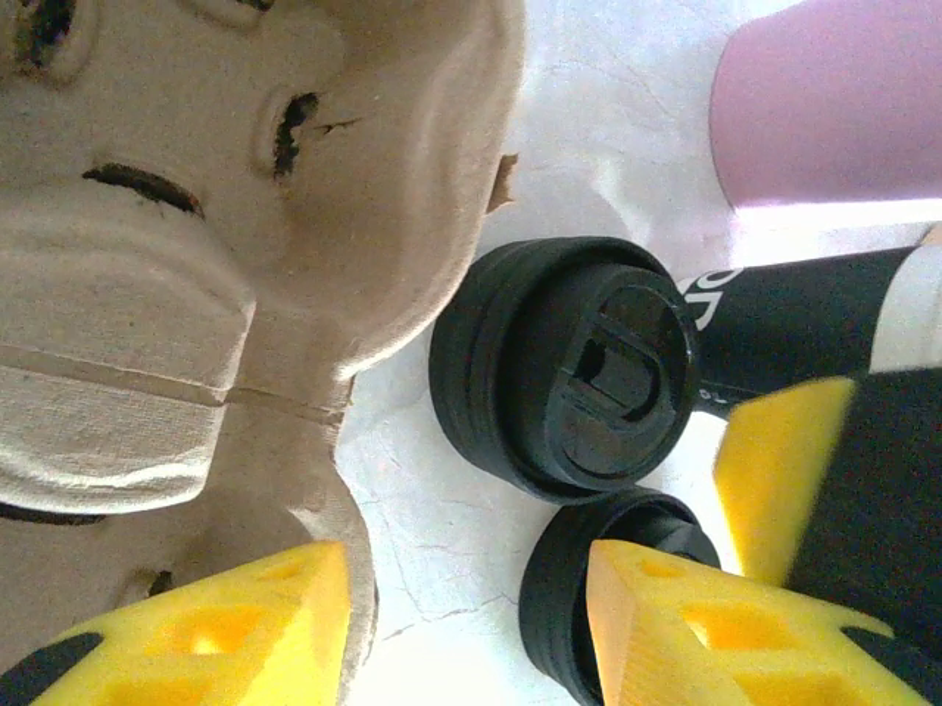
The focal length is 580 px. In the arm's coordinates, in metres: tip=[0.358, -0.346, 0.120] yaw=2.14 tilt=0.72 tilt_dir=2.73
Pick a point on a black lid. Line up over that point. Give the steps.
Black lid: pixel (554, 600)
Spot straight below the gripper: (319, 482)
Error right in the image ≈ 0.098 m
Error up in the image ≈ -0.068 m
Image right, in the arm's axes = (cos(yaw), sin(yaw)) = (cos(2.14), sin(2.14)) = (-0.539, 0.842)
Image up, in the arm's axes = (-sin(yaw), cos(yaw)) = (-0.842, -0.539)
Move = error right × image right + error up × image up = 0.098 × (-0.539, 0.842) + (-0.068) × (-0.842, -0.539) = (0.004, 0.119) m
Target = tip + move = (0.358, -0.346) + (0.004, 0.119) = (0.362, -0.227) m
Distance to move = √(0.004² + 0.119²) = 0.119 m
Lined up before the move (within 0.02 m)? 0.119 ≥ 0.02, so no
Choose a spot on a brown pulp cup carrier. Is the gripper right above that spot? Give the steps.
Brown pulp cup carrier: pixel (221, 221)
Spot straight below the gripper: (319, 482)
Error right in the image ≈ -0.021 m
Error up in the image ≈ 0.062 m
Image right, in the arm's axes = (cos(yaw), sin(yaw)) = (cos(2.14), sin(2.14)) = (-0.539, 0.842)
Image up, in the arm's axes = (-sin(yaw), cos(yaw)) = (-0.842, -0.539)
Move = error right × image right + error up × image up = -0.021 × (-0.539, 0.842) + 0.062 × (-0.842, -0.539) = (-0.041, -0.051) m
Target = tip + move = (0.358, -0.346) + (-0.041, -0.051) = (0.317, -0.397) m
Distance to move = √((-0.041)² + (-0.051)²) = 0.065 m
Lined up (within 0.02 m)? 0.065 ≥ 0.02, so no
